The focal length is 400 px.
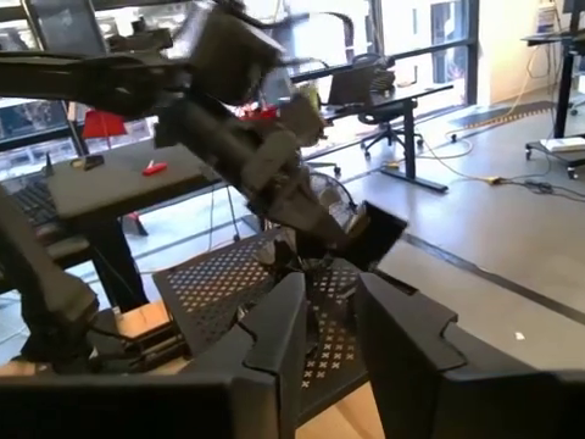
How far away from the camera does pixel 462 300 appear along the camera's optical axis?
1.908 m

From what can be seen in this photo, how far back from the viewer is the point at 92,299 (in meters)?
0.541

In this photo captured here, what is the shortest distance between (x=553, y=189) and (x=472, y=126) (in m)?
1.813

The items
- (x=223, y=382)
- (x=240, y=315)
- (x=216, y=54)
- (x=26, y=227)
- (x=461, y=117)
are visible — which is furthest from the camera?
(x=461, y=117)

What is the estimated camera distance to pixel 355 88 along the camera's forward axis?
2675 millimetres

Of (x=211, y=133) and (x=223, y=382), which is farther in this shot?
(x=211, y=133)

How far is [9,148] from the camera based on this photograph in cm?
290.2

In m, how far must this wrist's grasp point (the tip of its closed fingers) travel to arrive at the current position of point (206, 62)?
0.279

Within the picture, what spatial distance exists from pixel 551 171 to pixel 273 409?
3.623m

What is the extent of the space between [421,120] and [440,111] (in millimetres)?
359

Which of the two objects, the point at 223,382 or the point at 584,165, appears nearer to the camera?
the point at 223,382

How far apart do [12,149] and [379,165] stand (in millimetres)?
2982

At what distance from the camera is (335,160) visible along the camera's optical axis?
394.7 centimetres

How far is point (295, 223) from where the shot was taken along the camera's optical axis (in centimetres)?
35.7

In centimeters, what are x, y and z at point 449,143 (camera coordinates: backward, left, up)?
(-400.1, -159.1, 77.4)

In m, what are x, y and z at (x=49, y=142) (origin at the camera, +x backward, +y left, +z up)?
(-2.920, 1.792, 0.570)

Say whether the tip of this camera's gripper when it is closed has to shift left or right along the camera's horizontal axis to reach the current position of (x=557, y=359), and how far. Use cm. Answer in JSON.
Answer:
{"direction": "right", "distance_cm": 101.6}

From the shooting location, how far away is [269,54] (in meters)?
0.334

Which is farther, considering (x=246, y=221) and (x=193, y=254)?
(x=246, y=221)

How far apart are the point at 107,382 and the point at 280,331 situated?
3.9 centimetres

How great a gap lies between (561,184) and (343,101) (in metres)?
1.704

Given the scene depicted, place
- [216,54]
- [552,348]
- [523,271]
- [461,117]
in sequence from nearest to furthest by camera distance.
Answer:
[216,54]
[552,348]
[523,271]
[461,117]

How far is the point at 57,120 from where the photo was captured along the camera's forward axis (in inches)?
113.53

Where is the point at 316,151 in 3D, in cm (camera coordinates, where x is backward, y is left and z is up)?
(-400.0, -24.0, 68.1)

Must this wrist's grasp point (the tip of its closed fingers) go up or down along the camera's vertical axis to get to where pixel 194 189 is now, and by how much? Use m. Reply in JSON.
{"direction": "up", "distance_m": 0.095}

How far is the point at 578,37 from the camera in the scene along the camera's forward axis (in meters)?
2.531

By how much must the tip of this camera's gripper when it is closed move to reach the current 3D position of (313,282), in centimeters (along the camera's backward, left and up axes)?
(-34.9, -1.3, -5.4)
